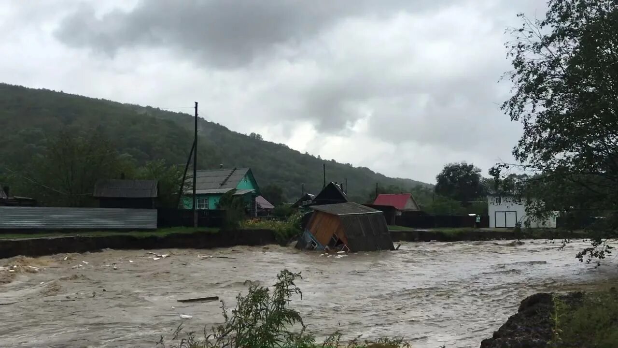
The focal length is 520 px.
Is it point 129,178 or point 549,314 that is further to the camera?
point 129,178

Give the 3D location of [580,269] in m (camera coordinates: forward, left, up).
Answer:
(23.84, -12.41, -4.36)

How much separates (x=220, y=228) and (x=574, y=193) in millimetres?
22985

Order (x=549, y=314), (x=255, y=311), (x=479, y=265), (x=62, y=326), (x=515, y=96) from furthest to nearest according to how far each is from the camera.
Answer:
(x=479, y=265) > (x=515, y=96) > (x=62, y=326) > (x=549, y=314) > (x=255, y=311)

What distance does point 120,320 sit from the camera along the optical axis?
11820mm

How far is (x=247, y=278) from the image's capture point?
20703mm

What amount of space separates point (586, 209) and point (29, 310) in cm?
1841

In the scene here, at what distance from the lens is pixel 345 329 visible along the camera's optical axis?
10.8 meters

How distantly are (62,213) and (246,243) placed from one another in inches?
466

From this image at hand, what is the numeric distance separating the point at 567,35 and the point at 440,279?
1015cm

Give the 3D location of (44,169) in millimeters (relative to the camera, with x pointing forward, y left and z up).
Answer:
(38281, 19432, 301)

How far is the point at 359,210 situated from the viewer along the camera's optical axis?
35.1 metres

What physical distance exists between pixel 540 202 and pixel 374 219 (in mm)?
15903

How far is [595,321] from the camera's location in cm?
568

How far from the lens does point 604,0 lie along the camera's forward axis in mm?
17625

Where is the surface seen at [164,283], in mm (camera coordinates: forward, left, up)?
(18562, 5128, -3908)

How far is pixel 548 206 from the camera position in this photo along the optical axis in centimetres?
1927

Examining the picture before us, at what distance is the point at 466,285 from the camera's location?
61.2ft

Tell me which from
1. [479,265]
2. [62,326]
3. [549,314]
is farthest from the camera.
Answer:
[479,265]

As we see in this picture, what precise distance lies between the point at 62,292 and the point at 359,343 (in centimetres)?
1154

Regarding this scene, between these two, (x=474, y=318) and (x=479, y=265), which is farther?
(x=479, y=265)

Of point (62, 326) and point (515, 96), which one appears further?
point (515, 96)

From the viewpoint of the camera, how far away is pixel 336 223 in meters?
33.3
